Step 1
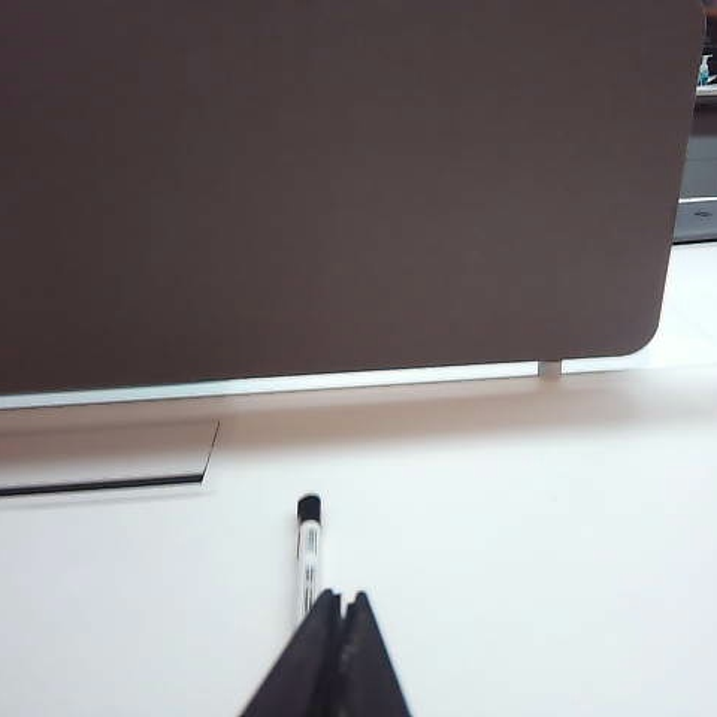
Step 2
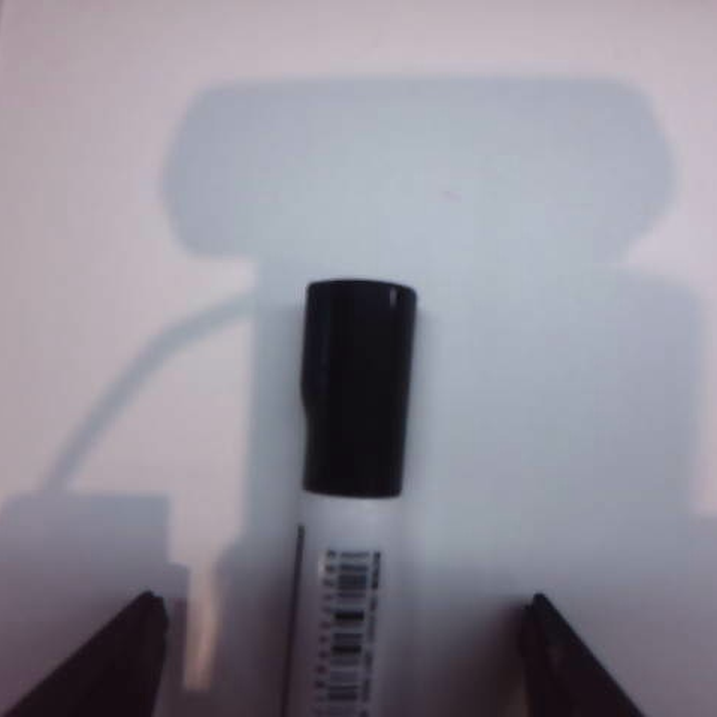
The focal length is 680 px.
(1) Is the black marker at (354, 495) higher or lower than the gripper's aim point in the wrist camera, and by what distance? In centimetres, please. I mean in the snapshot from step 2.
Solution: up by 1.5cm
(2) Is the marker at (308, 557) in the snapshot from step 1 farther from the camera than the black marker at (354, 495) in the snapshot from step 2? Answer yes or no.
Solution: yes
